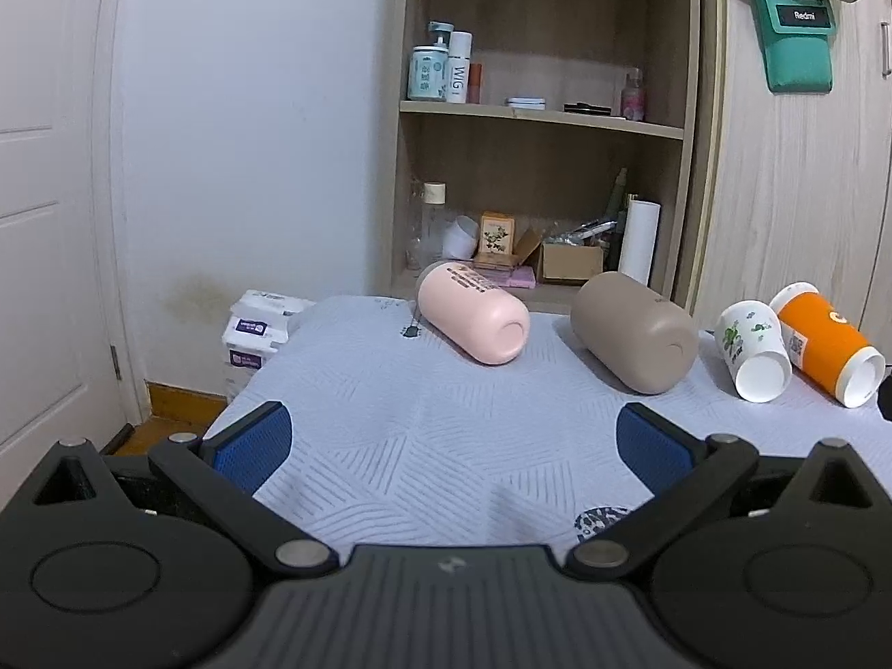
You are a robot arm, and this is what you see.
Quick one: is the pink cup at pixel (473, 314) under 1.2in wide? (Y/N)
N

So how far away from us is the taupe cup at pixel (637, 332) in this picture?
Approximately 36.1cm

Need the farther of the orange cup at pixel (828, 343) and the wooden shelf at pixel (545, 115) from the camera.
The wooden shelf

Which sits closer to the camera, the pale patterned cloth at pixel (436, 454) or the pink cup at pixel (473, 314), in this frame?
The pale patterned cloth

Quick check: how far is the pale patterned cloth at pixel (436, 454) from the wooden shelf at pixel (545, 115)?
Approximately 60.6cm

